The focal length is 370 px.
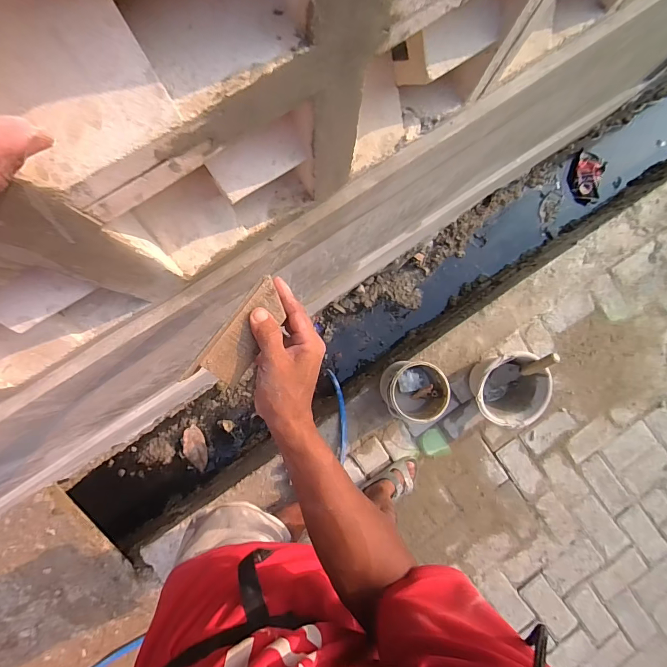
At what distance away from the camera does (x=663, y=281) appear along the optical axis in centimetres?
126.4

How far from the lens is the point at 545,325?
1.256 meters

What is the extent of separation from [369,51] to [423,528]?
1311 mm

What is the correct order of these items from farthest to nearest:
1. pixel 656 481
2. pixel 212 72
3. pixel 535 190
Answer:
pixel 535 190
pixel 656 481
pixel 212 72

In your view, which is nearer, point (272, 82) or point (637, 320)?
point (272, 82)

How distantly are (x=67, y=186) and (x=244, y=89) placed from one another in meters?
0.105

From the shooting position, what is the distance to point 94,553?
3.488 ft

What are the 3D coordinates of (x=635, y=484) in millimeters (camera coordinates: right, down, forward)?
(1003, 500, 1219)

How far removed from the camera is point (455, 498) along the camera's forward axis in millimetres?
1229

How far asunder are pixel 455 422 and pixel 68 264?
1228 mm

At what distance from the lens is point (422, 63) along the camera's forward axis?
0.314 m

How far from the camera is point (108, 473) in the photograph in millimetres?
1427

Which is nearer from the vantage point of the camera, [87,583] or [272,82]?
[272,82]

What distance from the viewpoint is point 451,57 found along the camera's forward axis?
31.8 centimetres

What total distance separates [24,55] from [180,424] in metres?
1.488

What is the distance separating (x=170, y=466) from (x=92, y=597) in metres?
0.478

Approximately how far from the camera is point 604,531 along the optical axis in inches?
46.67

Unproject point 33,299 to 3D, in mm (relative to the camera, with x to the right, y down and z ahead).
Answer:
(-234, -26, 287)

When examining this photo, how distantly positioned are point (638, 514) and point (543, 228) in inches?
43.64

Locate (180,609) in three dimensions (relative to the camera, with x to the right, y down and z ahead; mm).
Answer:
(-198, 357, 476)

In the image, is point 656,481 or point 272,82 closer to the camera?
point 272,82

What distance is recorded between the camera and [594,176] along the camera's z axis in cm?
152.1

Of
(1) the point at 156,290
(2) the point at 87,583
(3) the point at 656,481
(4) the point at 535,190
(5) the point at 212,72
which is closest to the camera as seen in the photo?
(5) the point at 212,72
